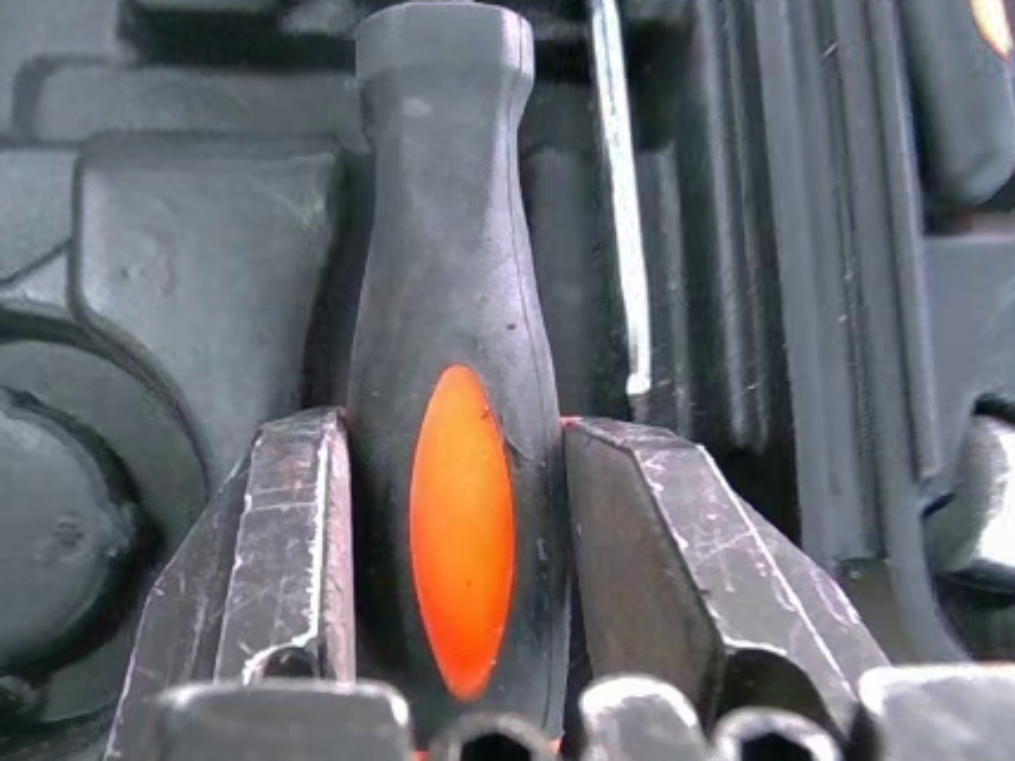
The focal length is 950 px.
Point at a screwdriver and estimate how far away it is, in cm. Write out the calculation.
Pixel: (454, 420)
Edges: (362, 300), (538, 291)
Span in the image = √((538 - 362)² + (300 - 291)²) = 176 px
Physical span ≈ 1.8 cm
Distance from the camera = focal length · physical span / span in the image = 950 · 1.8 / 176 = 9.7 cm
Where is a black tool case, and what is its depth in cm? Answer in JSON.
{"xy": [10, 205], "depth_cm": 11.9}
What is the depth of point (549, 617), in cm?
9.3
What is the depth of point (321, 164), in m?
0.12
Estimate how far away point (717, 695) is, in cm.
6.0
